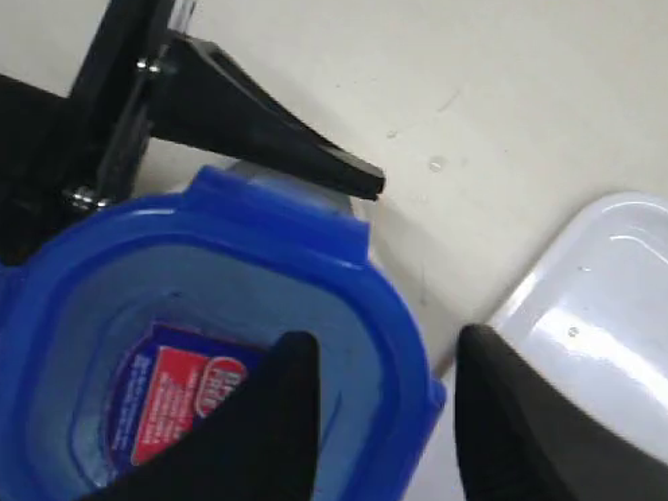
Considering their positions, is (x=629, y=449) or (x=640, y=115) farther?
(x=640, y=115)

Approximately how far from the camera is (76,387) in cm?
13.0

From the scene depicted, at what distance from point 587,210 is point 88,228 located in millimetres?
222

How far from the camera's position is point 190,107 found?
0.179m

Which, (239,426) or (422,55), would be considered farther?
(422,55)

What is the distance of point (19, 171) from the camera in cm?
17.3

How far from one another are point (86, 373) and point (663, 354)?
247mm

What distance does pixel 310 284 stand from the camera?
0.122 metres

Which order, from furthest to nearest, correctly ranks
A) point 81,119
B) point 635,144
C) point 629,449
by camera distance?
1. point 635,144
2. point 81,119
3. point 629,449

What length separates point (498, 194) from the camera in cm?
29.6

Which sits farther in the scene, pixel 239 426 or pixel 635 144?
pixel 635 144

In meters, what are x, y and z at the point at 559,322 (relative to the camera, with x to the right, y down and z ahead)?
(0.100, 0.032, 0.292)

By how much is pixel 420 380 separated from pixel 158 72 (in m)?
0.109

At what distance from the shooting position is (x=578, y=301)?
29.1 centimetres

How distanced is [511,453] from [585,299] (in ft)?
0.748

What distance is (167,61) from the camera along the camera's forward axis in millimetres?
176

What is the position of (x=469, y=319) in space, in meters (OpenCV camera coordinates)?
(0.061, 0.031, 0.296)

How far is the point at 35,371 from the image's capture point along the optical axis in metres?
0.129

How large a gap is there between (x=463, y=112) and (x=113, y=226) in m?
0.208

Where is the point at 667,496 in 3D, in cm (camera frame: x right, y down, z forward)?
(3.2, 2.3, 6.4)

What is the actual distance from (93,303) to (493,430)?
0.079 metres

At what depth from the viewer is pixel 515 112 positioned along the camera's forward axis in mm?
296

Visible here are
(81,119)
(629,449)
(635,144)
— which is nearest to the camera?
(629,449)
